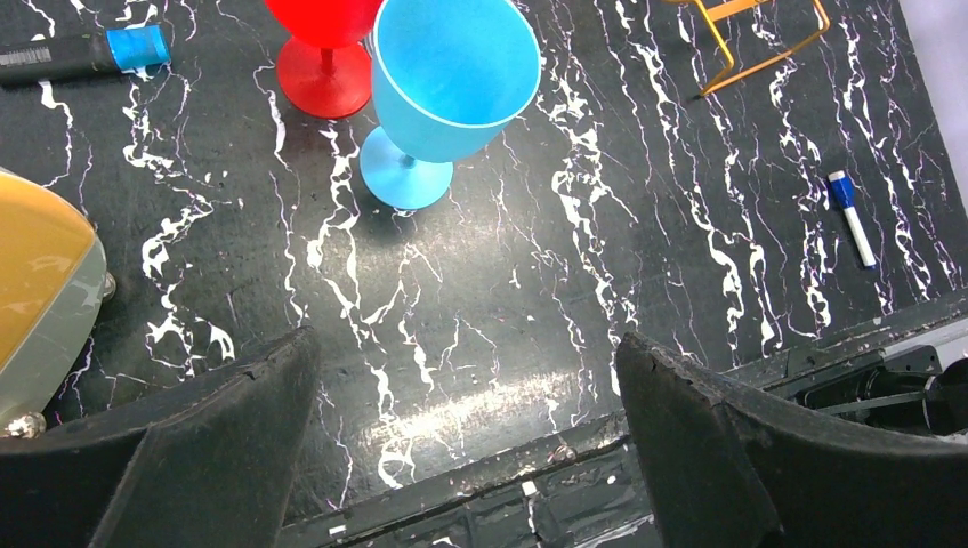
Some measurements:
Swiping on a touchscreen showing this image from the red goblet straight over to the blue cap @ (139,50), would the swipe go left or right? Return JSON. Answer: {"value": "left"}
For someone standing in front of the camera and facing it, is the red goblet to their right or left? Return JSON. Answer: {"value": "right"}
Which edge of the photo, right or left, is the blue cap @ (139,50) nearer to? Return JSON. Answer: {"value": "left"}
